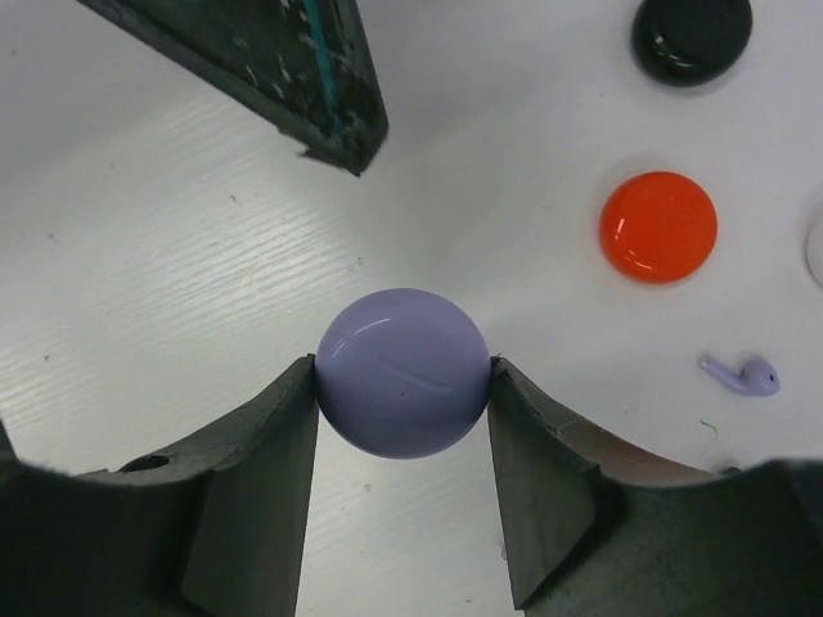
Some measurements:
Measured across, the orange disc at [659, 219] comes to 0.05 m.
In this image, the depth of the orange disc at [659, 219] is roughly 0.21 m.
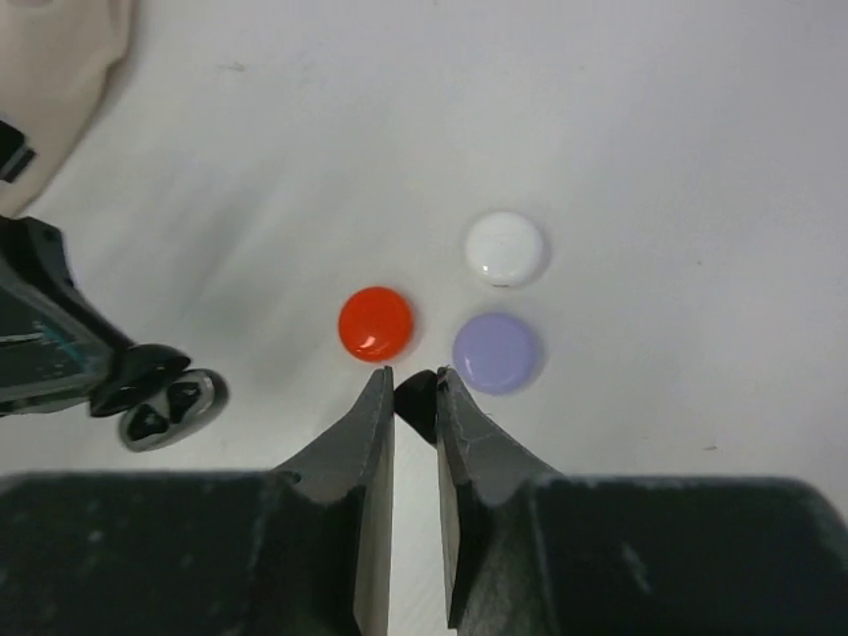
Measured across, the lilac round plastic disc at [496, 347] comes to 0.05 m.
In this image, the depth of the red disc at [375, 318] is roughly 0.32 m.
